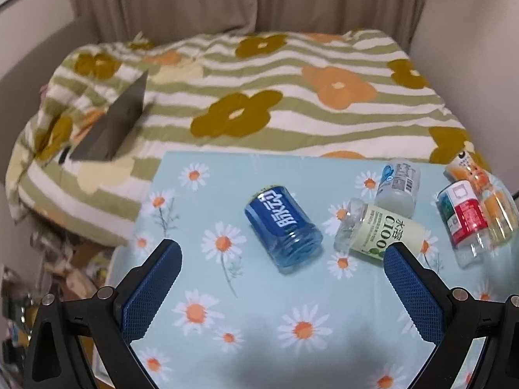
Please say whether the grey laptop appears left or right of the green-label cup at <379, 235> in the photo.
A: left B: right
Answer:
A
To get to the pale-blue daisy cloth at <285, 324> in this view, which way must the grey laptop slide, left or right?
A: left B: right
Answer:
B
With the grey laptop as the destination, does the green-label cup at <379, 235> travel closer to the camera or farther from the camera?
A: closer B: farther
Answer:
B
